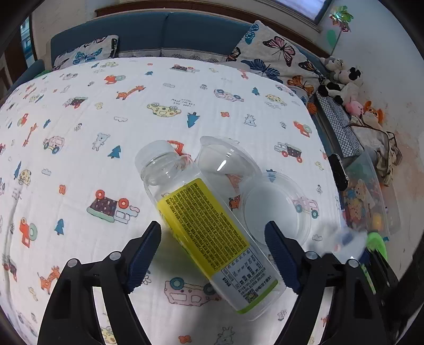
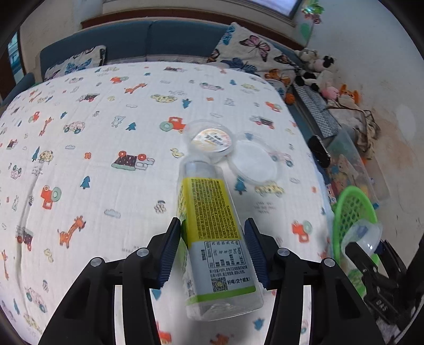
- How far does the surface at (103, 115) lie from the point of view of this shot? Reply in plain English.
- It's about 22.2 cm away.
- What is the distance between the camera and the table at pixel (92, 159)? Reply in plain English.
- It's 18.4 cm away.
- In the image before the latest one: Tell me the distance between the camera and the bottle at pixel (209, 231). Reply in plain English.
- The depth is 10.2 cm.
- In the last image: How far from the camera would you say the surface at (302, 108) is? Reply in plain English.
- I'd estimate 94.1 cm.
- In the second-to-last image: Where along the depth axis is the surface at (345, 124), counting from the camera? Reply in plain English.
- I'd estimate 66.6 cm.
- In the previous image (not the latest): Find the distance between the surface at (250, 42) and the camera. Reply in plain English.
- Looks like 64.9 cm.
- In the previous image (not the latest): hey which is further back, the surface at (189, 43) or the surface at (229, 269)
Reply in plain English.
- The surface at (189, 43) is more distant.
